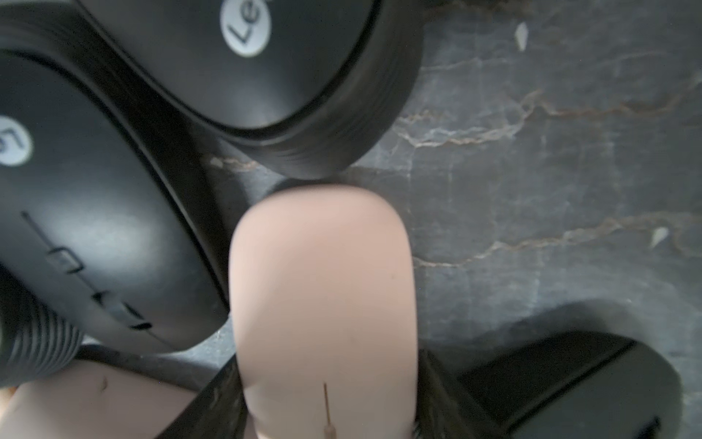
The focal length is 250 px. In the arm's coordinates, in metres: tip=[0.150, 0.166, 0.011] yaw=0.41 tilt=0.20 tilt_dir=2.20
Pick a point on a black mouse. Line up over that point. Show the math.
Black mouse: at (293, 75)
Where the gripper would land: (339, 359)
Offset right in the image ≈ -0.007 m
Offset up in the image ≈ 0.086 m
Image right, in the arm's axes = (cos(yaw), sin(yaw)) = (cos(0.41), sin(0.41)) = (0.917, 0.399)
Image up, in the arm's axes = (-sin(yaw), cos(yaw)) = (-0.399, 0.917)
Move = offset right × image right + offset up × image up = -0.007 × (0.917, 0.399) + 0.086 × (-0.399, 0.917) = (-0.041, 0.076) m
New position = tip + move = (0.150, 0.166) + (-0.041, 0.076) = (0.109, 0.242) m
Length of the move = √((-0.041)² + 0.076²) = 0.086 m
Lined up already (within 0.02 m)? 0.086 ≥ 0.02, so no
